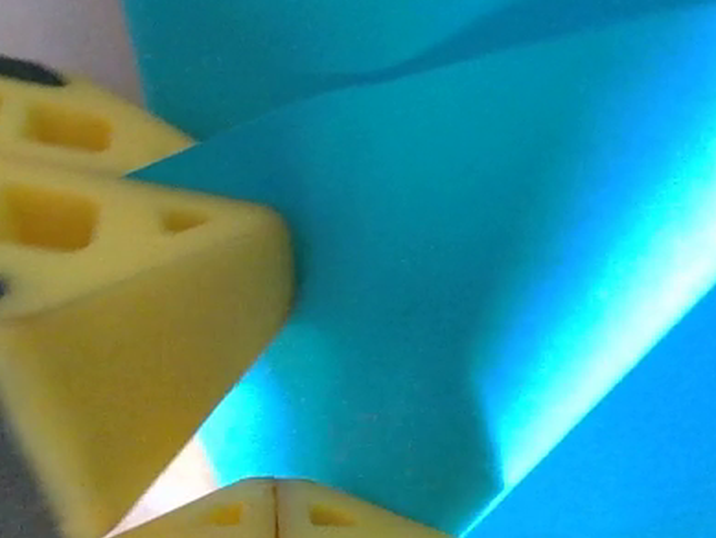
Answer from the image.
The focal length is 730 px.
<question>What's the z-distance of the spot at 83,330 from the camera in cm? Just the number.</question>
<answer>6.3</answer>
<question>3cm: is the spot at 558,343 farther than that from the camera? Reply YES or NO.</question>
<answer>YES.</answer>
<question>How far does the camera sit from the spot at 529,198 in cm? Just the number.</question>
<answer>6.9</answer>
<question>How far away does the spot at 580,310 sit from the point where this was shot in cm? Just the number.</question>
<answer>7.0</answer>
<question>What distance is the spot at 243,196 from the camera at in cm? Just the number.</question>
<answer>8.5</answer>
<question>How far would I have to move to get from the spot at 488,8 to the spot at 83,330 in a straight line in cm? Just the number.</question>
<answer>4.7</answer>
<question>Depth estimate for the spot at 488,8, please. Answer in cm. Just the number.</question>
<answer>6.7</answer>
<question>What distance is the spot at 669,537 from the camera at in cm? Just the number.</question>
<answer>7.2</answer>
